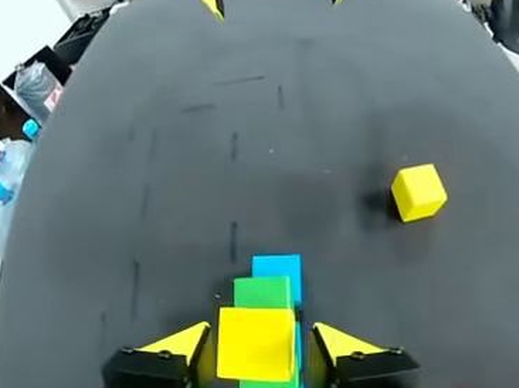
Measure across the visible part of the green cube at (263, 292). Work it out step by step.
Real span ≈ 2.9 cm
Edges: (234, 292), (289, 292)
Span in pixels = 289 − 234 = 55 px
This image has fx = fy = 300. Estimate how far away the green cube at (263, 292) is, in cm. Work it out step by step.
Depth = focal length × real span / span in pixels = 300 × 2.9 / 55 = 15.8 cm
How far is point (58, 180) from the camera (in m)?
0.292
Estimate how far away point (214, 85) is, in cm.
30.6
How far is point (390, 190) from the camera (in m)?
0.226
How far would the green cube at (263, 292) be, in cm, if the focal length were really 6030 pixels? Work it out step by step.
Depth = focal length × real span / span in pixels = 6030 × 2.9 / 55 = 317.9 cm
